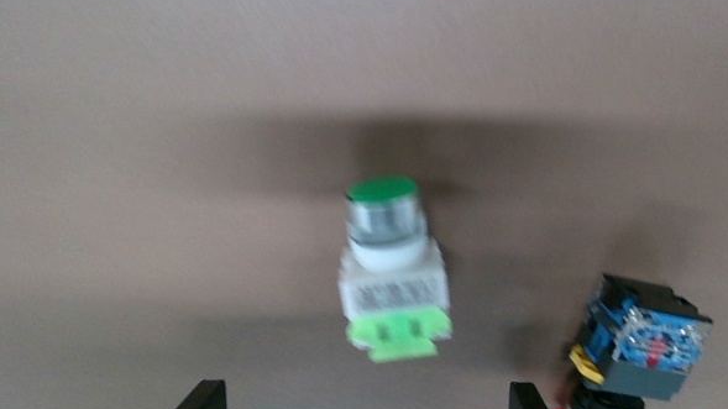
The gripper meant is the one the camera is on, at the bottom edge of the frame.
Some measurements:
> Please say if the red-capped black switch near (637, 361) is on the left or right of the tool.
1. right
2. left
1. right
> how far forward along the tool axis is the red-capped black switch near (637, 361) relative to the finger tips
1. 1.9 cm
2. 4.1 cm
1. 1.9 cm
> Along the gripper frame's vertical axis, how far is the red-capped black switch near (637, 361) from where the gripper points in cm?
up by 0.3 cm
